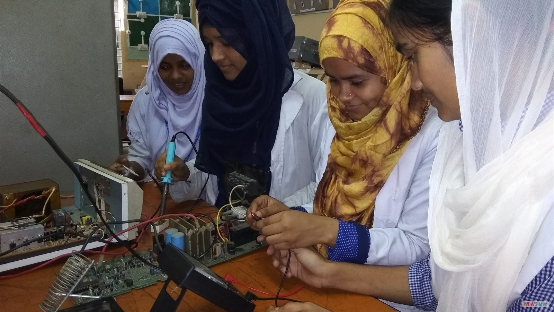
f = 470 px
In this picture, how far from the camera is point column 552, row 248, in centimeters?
Its depth is about 67.4 centimeters.
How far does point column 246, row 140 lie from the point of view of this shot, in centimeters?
Its depth is about 137.9 centimeters.
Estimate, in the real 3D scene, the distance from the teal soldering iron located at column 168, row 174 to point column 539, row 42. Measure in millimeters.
About 853 millimeters, straight-line.
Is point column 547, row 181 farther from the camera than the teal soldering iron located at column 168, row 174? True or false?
false
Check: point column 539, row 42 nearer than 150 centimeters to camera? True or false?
true
